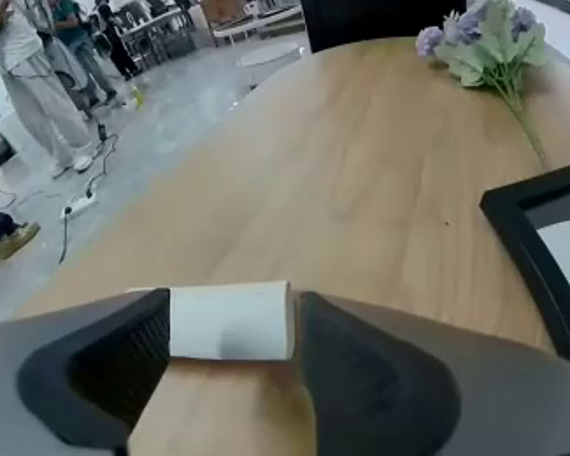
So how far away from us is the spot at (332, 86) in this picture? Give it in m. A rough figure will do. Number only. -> 0.35
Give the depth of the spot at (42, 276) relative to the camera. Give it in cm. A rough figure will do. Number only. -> 86
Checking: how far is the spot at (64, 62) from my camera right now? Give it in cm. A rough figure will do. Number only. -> 111
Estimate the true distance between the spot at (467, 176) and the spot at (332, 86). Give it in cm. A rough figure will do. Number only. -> 24
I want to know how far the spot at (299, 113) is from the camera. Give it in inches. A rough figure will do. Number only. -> 12
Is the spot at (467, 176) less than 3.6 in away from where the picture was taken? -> no
